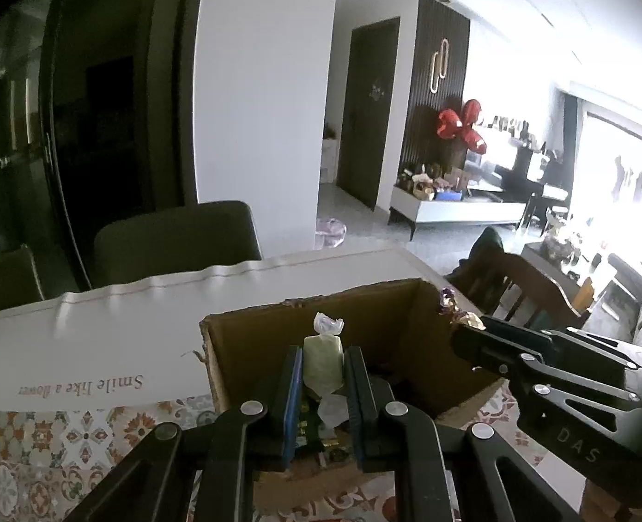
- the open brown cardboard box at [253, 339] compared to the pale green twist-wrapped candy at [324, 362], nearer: The pale green twist-wrapped candy
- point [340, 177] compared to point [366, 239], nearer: Point [366, 239]
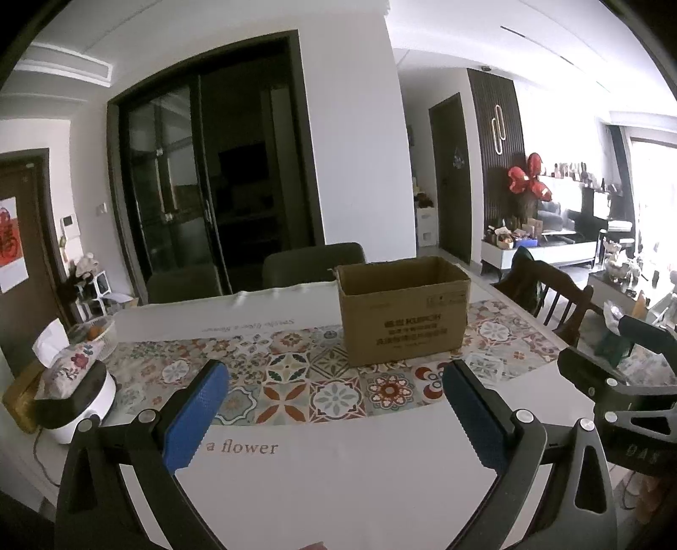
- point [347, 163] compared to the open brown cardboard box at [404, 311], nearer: The open brown cardboard box at [404, 311]
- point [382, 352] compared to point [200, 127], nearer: Point [382, 352]
